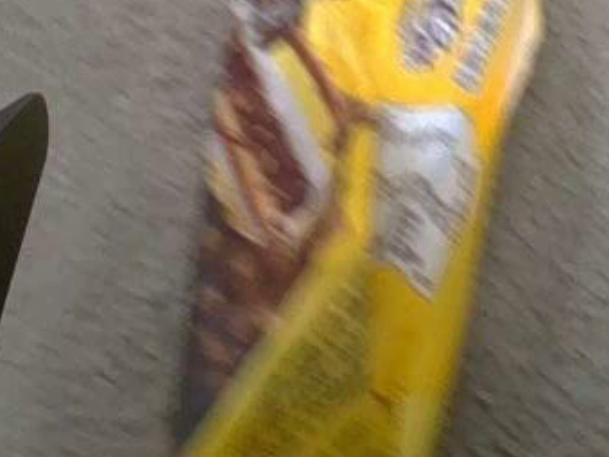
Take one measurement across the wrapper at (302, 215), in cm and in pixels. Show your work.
Physical span: about 6.1 cm
Edges: (200, 188), (478, 263)
Apparent span = sqrt((478 - 200)^2 + (263 - 188)^2) = 288 px
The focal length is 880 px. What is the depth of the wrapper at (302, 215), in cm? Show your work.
Depth = focal length * physical span / apparent span = 880 * 6.1 / 288 = 18.6 cm
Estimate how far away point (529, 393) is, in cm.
17.6
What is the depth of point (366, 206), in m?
0.171
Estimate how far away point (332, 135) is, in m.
0.187
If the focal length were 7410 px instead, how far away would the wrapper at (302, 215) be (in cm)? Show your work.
Depth = focal length * physical span / apparent span = 7410 * 6.1 / 288 = 156.9 cm
